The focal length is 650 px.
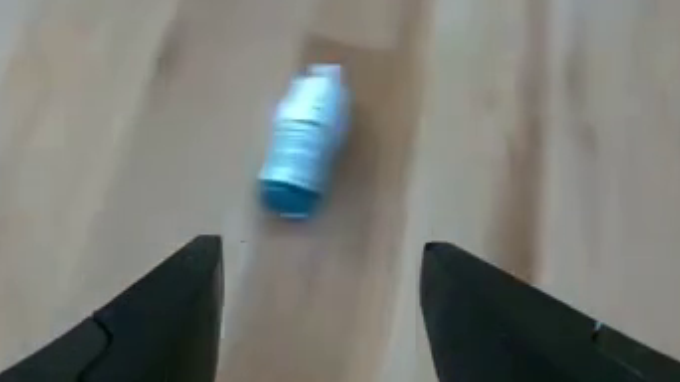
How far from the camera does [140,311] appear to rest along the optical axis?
7.5 cm

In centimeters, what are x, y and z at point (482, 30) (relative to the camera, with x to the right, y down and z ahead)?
(5.1, -5.8, 23.7)

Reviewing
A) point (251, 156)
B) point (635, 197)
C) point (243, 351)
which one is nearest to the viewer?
point (243, 351)

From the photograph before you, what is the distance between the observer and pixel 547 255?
20.8 centimetres

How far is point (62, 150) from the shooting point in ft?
0.593

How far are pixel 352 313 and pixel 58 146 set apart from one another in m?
0.098

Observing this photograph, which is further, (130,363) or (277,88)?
(277,88)

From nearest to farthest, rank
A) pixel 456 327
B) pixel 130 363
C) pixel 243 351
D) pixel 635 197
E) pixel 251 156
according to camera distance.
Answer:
pixel 130 363 → pixel 456 327 → pixel 243 351 → pixel 251 156 → pixel 635 197

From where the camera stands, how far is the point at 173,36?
20.5cm

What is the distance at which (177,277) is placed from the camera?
86 millimetres

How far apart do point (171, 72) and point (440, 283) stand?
132mm

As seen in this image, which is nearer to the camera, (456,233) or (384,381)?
(384,381)

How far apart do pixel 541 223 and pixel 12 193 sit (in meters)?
0.160

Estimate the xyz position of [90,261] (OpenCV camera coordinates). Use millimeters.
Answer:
(-68, 19, 171)

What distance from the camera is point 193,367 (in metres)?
0.081

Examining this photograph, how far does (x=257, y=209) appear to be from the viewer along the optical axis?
18.9 centimetres

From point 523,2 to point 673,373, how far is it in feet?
0.668

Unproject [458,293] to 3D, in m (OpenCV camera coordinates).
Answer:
(0.016, 0.014, 0.093)

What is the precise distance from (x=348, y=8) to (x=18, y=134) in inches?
4.64

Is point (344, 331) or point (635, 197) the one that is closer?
point (344, 331)

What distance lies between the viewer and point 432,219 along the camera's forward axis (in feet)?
0.665

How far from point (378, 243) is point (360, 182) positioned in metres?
0.020

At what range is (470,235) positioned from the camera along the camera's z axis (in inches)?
8.02
